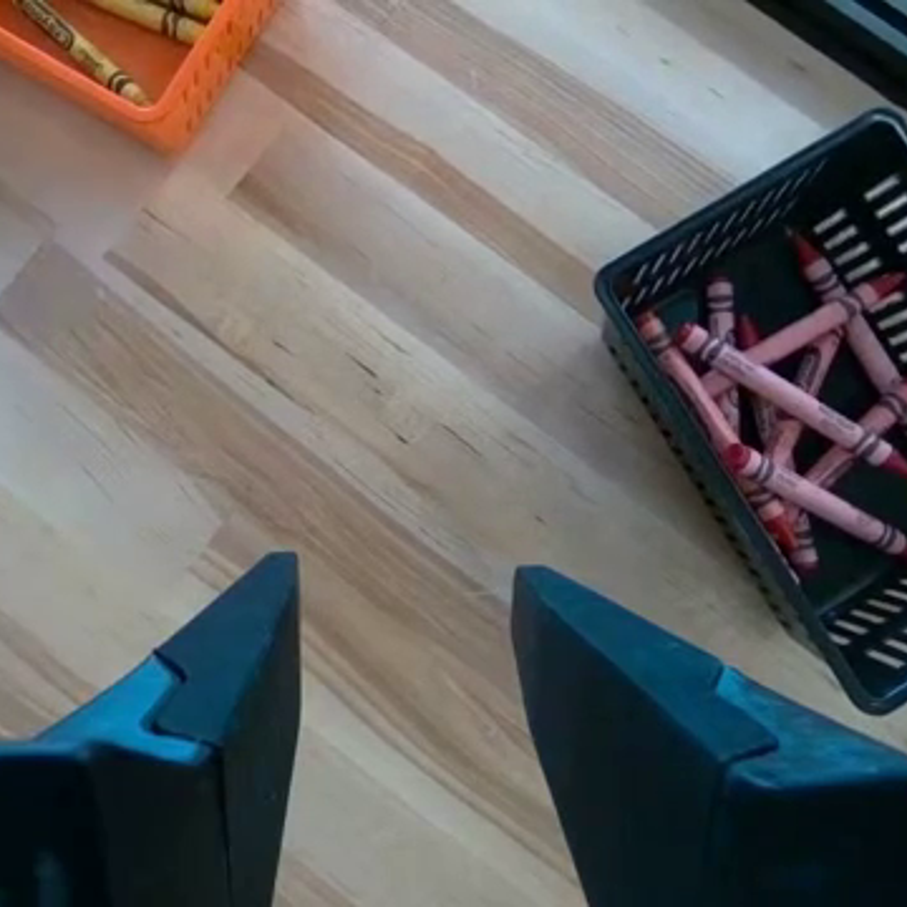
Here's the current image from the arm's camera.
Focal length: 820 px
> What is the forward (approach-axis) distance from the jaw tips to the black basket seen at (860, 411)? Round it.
18 centimeters
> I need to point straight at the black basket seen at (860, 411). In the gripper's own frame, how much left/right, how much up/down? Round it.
17 centimeters to the right, 3 centimeters down
